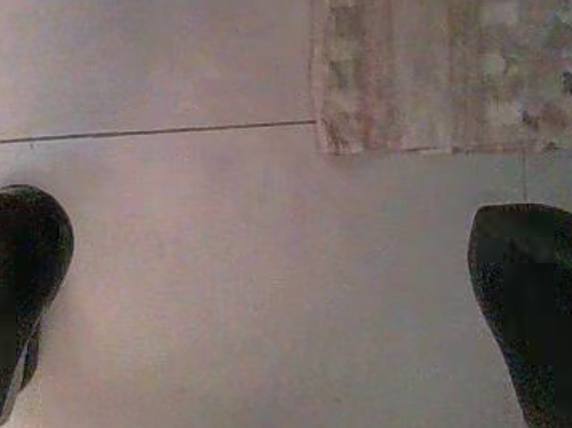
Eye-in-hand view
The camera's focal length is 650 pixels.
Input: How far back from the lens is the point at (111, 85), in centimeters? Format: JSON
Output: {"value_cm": 58.6}
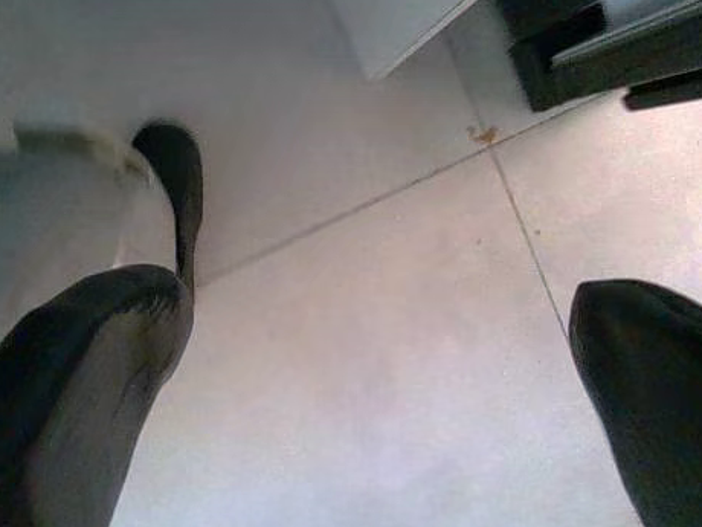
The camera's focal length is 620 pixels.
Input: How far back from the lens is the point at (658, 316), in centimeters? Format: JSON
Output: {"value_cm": 8.4}
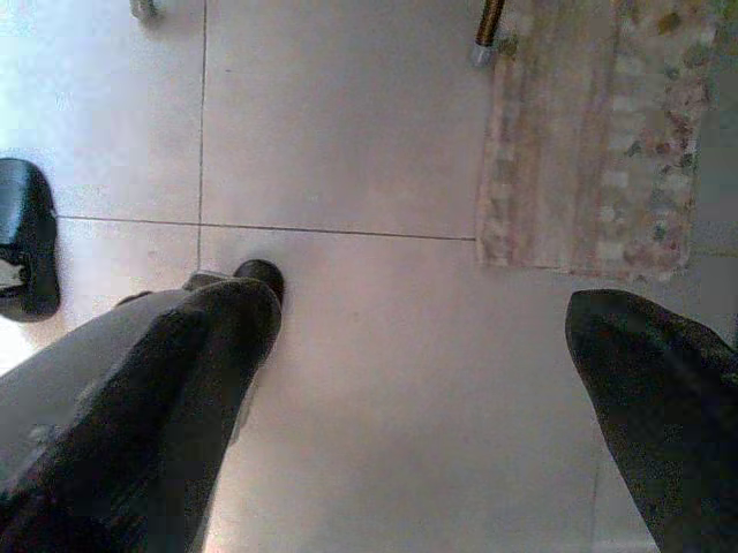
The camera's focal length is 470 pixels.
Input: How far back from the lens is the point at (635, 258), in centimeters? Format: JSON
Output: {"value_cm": 65.3}
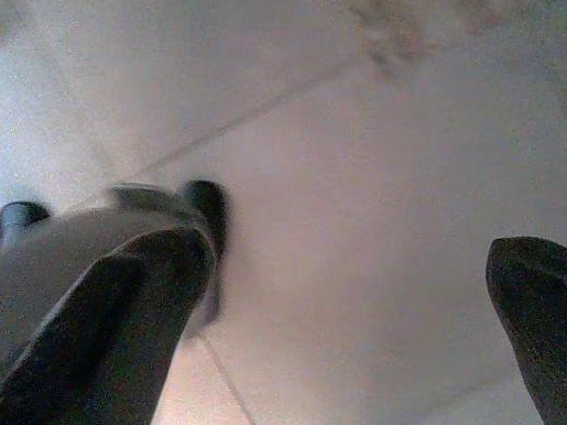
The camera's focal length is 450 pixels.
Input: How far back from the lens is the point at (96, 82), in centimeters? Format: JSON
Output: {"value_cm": 59.1}
